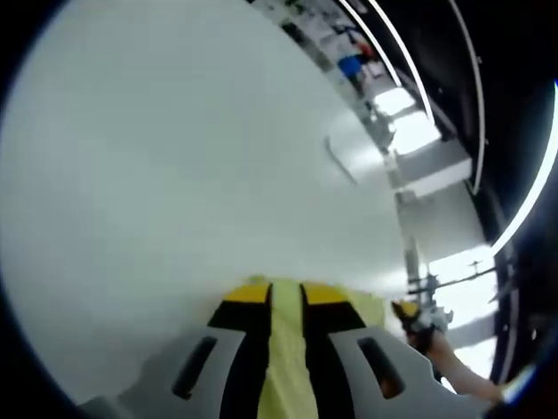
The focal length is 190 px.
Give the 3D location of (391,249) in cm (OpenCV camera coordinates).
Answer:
(38.2, 14.0, 55.5)

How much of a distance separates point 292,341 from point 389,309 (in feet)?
1.427

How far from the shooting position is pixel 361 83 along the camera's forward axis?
1782 millimetres

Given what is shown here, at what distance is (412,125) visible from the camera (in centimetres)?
414.4

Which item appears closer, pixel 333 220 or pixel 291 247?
pixel 291 247

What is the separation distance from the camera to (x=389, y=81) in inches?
189.35

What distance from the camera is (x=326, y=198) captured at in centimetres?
29.3

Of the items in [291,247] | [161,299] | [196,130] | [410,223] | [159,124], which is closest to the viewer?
[161,299]

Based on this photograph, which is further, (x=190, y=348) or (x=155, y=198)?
(x=155, y=198)

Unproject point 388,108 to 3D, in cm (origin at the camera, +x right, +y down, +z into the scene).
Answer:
(361.8, -330.8, 484.0)

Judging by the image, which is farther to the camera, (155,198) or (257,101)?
(257,101)

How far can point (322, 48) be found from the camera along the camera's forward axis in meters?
1.484

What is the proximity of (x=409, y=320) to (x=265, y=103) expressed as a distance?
0.483 meters

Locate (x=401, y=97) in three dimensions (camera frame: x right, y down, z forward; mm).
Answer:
(4126, -3778, 4576)

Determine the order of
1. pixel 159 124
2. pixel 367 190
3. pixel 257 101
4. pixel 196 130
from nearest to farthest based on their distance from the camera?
pixel 159 124
pixel 196 130
pixel 257 101
pixel 367 190

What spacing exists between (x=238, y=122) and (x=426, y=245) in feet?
16.414

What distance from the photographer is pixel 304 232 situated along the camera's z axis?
22.5 centimetres

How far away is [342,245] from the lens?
11.43 inches

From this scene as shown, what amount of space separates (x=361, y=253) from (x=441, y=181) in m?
4.562

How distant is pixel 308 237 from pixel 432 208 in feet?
16.711

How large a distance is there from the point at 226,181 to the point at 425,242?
5025mm

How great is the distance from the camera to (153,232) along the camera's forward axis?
10.5 centimetres

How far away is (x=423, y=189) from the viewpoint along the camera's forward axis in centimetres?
347.5
